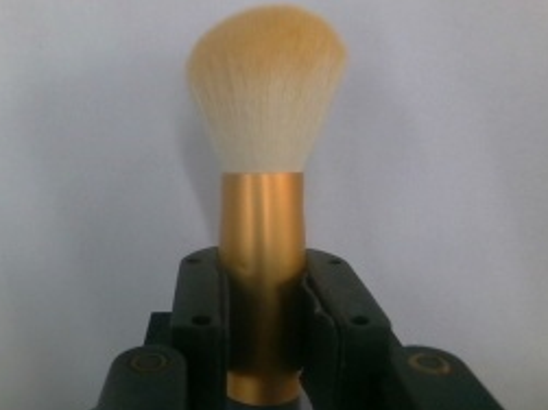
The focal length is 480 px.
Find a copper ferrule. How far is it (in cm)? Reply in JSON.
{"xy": [260, 243], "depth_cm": 7.7}
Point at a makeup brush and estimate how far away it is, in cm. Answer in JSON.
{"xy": [265, 66], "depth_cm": 6.7}
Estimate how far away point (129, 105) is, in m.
0.120
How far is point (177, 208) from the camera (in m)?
0.122
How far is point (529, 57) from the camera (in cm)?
11.9
